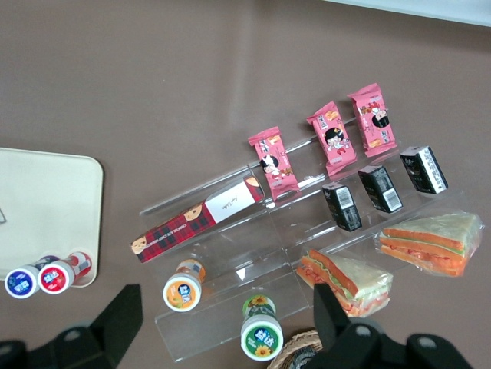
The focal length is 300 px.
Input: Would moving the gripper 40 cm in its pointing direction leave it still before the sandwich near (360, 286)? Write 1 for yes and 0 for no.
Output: 0
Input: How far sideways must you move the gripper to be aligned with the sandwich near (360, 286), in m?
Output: Right 0.146 m
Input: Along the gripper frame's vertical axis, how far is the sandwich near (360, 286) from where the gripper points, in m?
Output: Down 0.096 m
